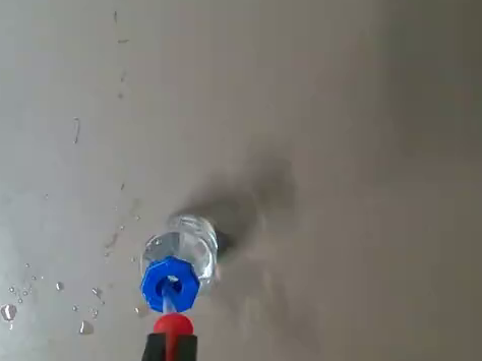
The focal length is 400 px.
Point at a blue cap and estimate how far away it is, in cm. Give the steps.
Location: (170, 278)
Endpoints: (141, 284), (199, 284)
Size in pixels = 199 - 141 = 58 px
Physical size ≈ 3.5 cm
Depth = focal length * physical size / size in pixels = 400 * 3.5 / 58 = 24.1 cm
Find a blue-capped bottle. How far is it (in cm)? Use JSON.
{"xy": [179, 255], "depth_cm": 25.4}
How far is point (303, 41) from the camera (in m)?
0.31
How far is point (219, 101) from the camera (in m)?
0.32
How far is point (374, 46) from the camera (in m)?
0.30
